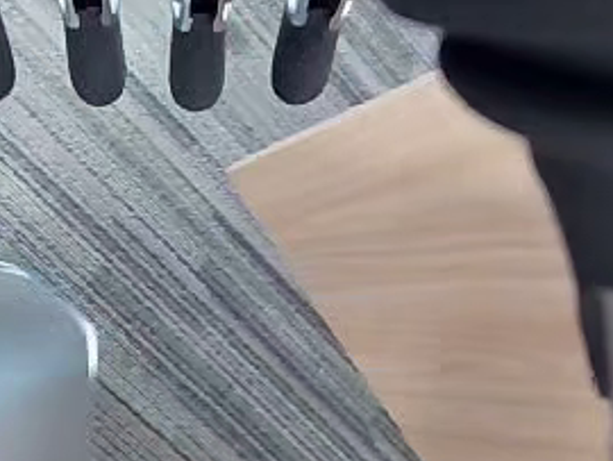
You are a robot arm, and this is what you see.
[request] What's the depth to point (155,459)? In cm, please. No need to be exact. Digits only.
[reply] 57
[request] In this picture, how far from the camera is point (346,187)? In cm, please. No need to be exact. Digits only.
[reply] 52
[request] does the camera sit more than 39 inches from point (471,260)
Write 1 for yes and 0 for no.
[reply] 0
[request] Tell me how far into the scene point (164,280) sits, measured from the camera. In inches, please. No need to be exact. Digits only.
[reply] 24
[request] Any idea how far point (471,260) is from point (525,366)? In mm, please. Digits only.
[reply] 92
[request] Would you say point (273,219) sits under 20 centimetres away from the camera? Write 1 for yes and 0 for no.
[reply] 0
